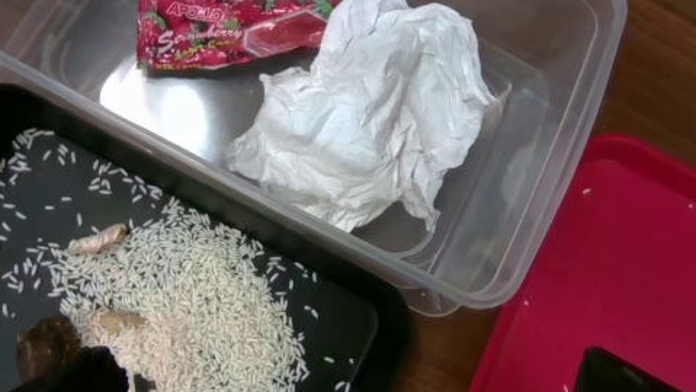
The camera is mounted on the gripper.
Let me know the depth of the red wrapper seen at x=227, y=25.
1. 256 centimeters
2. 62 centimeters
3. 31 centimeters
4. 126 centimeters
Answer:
3
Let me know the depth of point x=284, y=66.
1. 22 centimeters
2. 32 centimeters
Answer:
2
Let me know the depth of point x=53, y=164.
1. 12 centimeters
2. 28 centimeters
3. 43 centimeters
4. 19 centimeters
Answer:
2
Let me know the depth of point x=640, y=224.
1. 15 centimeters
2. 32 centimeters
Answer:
2
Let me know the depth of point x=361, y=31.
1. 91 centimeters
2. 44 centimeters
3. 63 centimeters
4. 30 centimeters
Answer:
4
